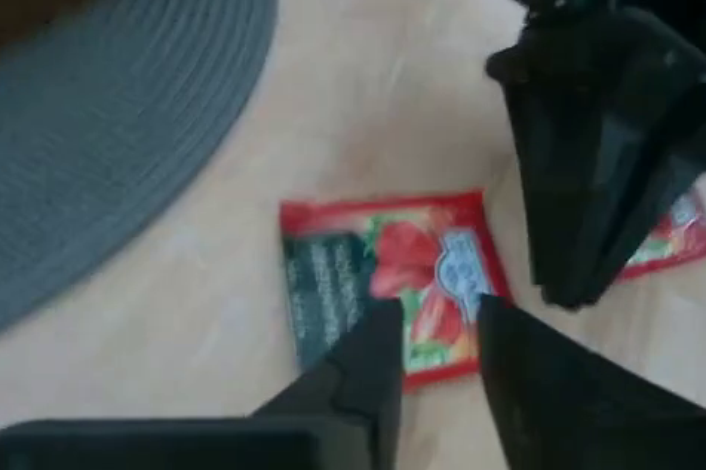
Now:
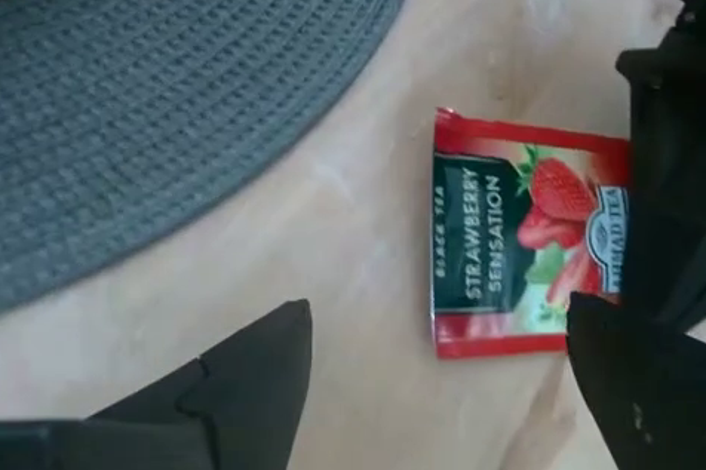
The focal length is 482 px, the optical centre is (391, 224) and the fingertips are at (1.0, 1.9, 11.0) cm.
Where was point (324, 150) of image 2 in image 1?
[185, 218]
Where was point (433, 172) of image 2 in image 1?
[284, 249]
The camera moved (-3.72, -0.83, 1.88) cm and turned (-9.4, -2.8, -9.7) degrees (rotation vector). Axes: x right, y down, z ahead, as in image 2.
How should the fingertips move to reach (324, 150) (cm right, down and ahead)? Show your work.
Same point in image 1: (185, 218)
Lens distortion: small
Without the rotation = (185, 218) rotated by (9.4, 2.8, 9.7) degrees = (219, 106)
Disparity in x = 219 - 324 = -105 px
Pixels from centre = 219 - 391 = -172 px
Depth = (focal length * move right - pixels from centre * move ahead) / disparity = (482 * (-3.72) - (-172) * 1.88) / (-105) = (-1793.04 - (-323.36)) / (-105) = -1469.68 / (-105) = 14.0 cm
Right of the camera = (x - centre x) * depth / focal length = (324 - 391) * 14.0 / 482 = -1.9 cm
Down from the camera = (y - centre y) * depth / focal length = (150 - 224) * 14.0 / 482 = -2.1 cm
From the fingertips = (right, down, depth) - fingertips = (-1.9, -2.1, 14.0) - (1.0, 1.9, 11.0) = (-2.9, -4.0, 3.0) cm
Between the fingers? no
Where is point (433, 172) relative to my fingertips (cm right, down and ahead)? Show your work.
Same point in image 1: (284, 249)
Lens distortion: small
Without the rotation = (284, 249) rotated by (9.4, 2.8, 9.7) degrees = (312, 154)
Disparity in x = 312 - 433 = -121 px
Pixels from centre = 312 - 391 = -79 px
Depth = (focal length * move right - pixels from centre * move ahead) / disparity = (482 * (-3.72) - (-79) * 1.88) / (-121) = (-1793.04 - (-148.52)) / (-121) = -1644.52 / (-121) = 13.6 cm
Right of the camera = (x - centre x) * depth / focal length = (433 - 391) * 13.6 / 482 = 1.2 cm
Down from the camera = (y - centre y) * depth / focal length = (172 - 224) * 13.6 / 482 = -1.5 cm
From the fingertips = (right, down, depth) - fingertips = (1.2, -1.5, 13.6) - (1.0, 1.9, 11.0) = (0.2, -3.4, 2.6) cm
Between the fingers? no
